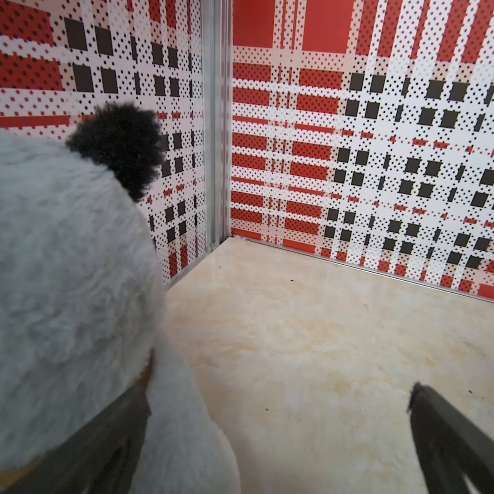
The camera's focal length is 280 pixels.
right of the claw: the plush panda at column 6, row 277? No.
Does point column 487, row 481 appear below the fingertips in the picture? Yes.
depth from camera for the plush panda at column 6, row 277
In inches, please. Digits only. 2.8
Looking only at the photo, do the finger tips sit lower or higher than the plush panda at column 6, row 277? Lower.
